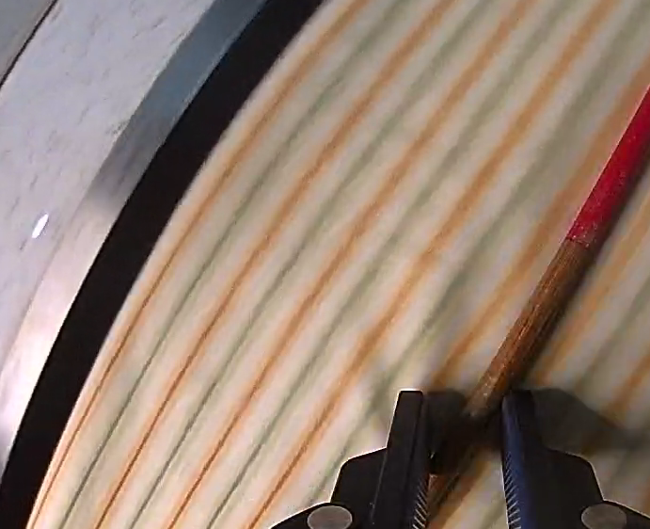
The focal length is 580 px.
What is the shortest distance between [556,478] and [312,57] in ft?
0.375

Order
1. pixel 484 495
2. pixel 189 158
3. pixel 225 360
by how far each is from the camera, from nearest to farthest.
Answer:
pixel 484 495, pixel 225 360, pixel 189 158

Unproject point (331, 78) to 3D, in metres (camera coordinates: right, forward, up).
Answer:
(0.000, 0.141, 0.046)

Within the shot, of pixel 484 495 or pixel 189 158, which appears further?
pixel 189 158

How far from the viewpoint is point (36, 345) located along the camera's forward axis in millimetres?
204

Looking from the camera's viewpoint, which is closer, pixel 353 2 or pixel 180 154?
pixel 353 2

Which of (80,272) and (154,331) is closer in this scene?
(154,331)

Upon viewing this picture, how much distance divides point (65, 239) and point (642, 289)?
0.195 metres

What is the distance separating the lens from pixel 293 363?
5.32 inches

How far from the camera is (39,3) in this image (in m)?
0.227

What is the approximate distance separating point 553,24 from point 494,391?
90 millimetres

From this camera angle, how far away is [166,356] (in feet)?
0.478

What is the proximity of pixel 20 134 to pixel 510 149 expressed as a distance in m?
0.210

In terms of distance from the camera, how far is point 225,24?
197 millimetres

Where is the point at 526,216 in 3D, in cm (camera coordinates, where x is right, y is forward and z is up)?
(4.4, 12.2, 1.1)

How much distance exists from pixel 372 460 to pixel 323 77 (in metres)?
0.092

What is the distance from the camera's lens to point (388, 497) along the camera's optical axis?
8.7 centimetres

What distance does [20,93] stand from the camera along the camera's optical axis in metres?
0.232

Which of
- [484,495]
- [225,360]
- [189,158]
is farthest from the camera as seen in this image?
[189,158]

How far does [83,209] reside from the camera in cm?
20.6

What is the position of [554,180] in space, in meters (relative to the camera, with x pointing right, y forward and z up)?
(0.051, 0.121, 0.019)

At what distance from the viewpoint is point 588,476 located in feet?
0.278
